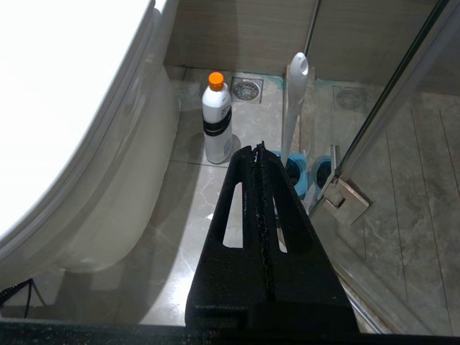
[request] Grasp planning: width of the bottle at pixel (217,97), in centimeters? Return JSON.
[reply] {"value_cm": 6.8}
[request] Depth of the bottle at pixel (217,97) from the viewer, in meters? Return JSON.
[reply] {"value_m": 0.641}
